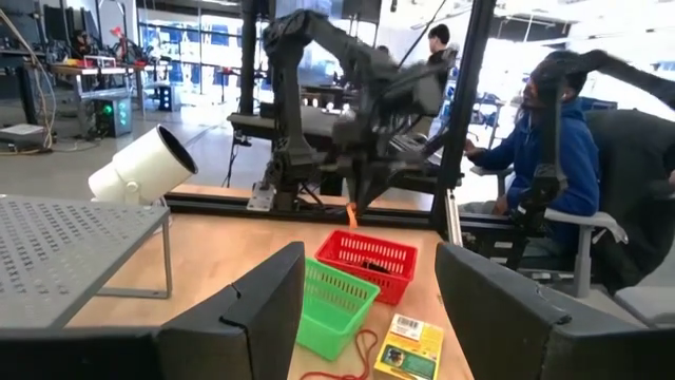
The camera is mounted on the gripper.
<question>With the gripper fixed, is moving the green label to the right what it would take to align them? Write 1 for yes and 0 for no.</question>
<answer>0</answer>
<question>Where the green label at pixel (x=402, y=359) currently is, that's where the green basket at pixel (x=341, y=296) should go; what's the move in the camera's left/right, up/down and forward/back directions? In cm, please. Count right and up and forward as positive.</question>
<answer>(7.3, -5.0, -8.9)</answer>
